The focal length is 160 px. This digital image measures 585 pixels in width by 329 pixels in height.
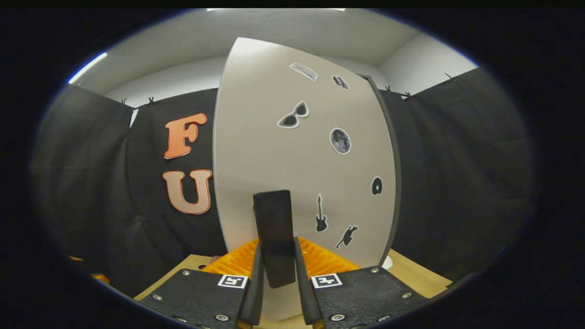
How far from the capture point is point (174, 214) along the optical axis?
0.695 meters

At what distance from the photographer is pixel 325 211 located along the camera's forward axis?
185mm

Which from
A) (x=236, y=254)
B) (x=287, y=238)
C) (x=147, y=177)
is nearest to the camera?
(x=236, y=254)

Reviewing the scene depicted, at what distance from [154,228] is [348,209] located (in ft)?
3.517

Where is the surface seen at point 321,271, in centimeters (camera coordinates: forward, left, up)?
(7.7, -2.1, -7.5)

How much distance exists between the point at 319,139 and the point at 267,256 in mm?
155

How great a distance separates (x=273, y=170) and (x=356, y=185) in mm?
127

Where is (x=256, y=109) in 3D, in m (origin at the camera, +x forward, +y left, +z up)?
(0.153, 0.036, 0.065)

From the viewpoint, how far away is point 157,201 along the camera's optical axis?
0.635 m

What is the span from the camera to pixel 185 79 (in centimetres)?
79.2

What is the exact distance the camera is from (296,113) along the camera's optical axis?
176 mm

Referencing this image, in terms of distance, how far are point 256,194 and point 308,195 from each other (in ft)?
0.219

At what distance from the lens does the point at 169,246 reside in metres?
0.652

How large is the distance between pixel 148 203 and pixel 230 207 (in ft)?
3.042

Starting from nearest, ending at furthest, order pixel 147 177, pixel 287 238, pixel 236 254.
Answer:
pixel 236 254 < pixel 287 238 < pixel 147 177

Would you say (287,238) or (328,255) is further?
(287,238)

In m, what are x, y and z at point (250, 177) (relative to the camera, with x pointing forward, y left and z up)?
(0.143, 0.038, -0.014)

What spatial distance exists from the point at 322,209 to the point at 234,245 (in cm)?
11.1

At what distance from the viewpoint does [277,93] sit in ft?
0.549

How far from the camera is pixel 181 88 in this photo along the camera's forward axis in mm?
782

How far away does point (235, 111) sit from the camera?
14.3 cm

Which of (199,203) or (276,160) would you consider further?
(199,203)

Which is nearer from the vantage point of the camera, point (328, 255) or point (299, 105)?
point (328, 255)
